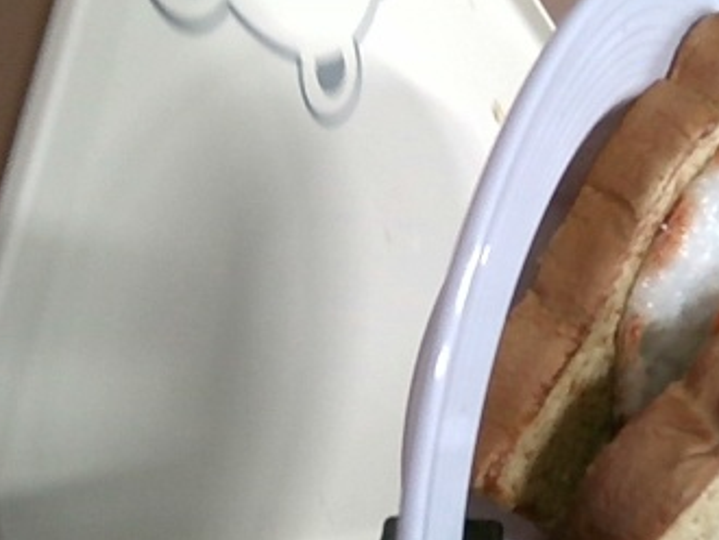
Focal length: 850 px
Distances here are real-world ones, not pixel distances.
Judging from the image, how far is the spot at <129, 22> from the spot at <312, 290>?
Straight line: 4.3 inches.

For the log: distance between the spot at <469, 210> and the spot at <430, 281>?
Estimated: 9.2 inches.

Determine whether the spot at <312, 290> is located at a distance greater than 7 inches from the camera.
yes

